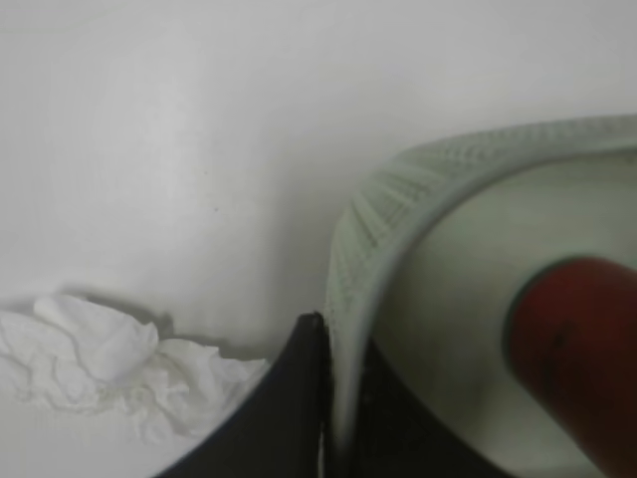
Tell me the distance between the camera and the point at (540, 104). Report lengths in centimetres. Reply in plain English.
The estimated depth of the point at (540, 104) from the camera is 18.8 cm.
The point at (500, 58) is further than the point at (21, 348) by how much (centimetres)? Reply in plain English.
How much farther the point at (500, 58) is than the point at (21, 348) from the camera: 2.5 cm.
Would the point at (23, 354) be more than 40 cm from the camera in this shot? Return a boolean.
False
